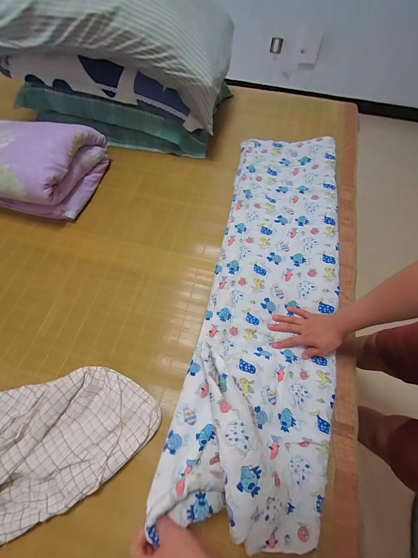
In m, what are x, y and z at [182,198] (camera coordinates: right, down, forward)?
(-0.088, -0.274, 0.769)

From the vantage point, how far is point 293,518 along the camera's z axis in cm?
37.1

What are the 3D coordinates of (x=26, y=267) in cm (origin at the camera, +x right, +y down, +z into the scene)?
(-51.1, -3.2, 64.0)

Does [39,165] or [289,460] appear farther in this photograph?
[39,165]

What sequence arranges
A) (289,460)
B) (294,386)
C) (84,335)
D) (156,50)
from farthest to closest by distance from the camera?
(156,50) → (84,335) → (294,386) → (289,460)

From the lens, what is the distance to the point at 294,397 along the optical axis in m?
0.467

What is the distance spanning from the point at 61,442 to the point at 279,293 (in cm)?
58.0

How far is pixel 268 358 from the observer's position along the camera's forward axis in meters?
0.508

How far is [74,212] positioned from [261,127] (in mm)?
815

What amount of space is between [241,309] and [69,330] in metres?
0.441

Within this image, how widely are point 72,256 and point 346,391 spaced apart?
80.8 cm

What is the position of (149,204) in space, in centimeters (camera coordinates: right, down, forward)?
(-20.1, -25.3, 76.5)

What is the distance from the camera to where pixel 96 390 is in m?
0.497

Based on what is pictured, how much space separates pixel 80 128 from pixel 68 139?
63mm

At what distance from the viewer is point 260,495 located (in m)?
0.333

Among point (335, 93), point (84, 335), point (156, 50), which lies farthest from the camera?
point (335, 93)

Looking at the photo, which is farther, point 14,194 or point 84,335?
point 14,194

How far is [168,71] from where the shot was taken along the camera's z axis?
63.8 centimetres

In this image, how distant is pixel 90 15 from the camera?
0.581 m

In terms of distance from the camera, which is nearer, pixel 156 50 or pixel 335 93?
pixel 156 50

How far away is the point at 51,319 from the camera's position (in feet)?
1.940

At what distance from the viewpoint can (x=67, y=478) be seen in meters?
0.430

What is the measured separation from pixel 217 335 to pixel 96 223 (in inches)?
21.06
